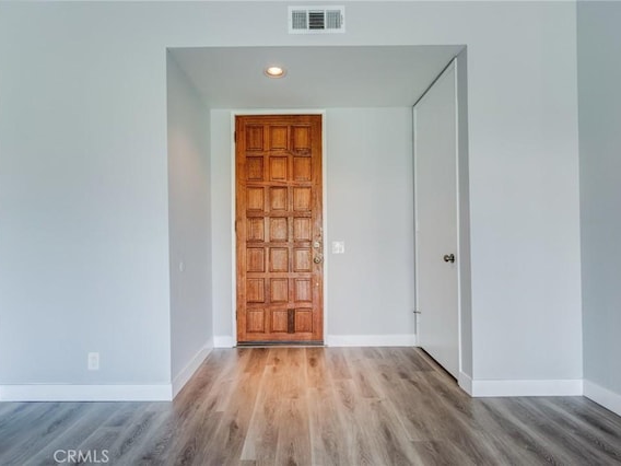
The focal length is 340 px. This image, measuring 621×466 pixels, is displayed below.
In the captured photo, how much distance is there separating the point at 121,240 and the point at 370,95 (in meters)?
2.45

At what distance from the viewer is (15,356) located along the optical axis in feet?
7.68

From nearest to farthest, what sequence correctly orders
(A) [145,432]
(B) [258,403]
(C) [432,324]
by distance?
1. (A) [145,432]
2. (B) [258,403]
3. (C) [432,324]

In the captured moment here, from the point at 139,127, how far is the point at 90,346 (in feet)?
5.07

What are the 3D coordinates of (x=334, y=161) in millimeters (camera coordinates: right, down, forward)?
(244, -748, 3556)

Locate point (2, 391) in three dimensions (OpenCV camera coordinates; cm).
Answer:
(-212, 109, 233)

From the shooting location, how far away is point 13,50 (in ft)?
7.71

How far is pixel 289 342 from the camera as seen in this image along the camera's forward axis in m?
3.52

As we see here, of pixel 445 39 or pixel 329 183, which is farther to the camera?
pixel 329 183

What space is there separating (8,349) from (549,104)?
412cm

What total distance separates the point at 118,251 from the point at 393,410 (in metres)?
2.11

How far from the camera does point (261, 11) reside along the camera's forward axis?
237 cm

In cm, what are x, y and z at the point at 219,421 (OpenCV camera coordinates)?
(-55, 114, 205)

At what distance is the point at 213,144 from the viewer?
3.54 meters

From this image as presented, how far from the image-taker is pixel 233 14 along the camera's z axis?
236 centimetres

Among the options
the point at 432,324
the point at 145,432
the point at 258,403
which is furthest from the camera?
the point at 432,324

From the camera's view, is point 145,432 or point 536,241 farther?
point 536,241

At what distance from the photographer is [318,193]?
3538 mm

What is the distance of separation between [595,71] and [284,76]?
7.08 feet

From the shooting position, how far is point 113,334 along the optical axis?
2337 millimetres

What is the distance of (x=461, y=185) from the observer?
2496 mm

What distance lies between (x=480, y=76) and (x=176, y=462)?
2977 millimetres

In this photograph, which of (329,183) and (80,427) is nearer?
(80,427)
